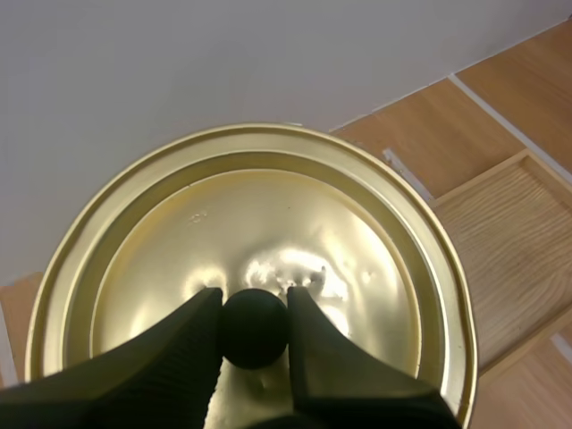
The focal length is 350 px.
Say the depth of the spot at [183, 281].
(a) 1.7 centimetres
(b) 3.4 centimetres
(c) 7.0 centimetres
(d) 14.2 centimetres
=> d
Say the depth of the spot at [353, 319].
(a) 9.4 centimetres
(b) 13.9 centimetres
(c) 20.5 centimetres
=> b
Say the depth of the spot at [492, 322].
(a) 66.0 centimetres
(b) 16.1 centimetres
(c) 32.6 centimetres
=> c
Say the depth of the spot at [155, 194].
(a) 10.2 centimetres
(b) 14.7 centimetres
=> b
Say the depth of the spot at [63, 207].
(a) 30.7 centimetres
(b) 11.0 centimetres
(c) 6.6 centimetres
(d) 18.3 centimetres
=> a
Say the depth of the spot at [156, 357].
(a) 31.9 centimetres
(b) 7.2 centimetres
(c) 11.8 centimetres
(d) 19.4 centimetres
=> b
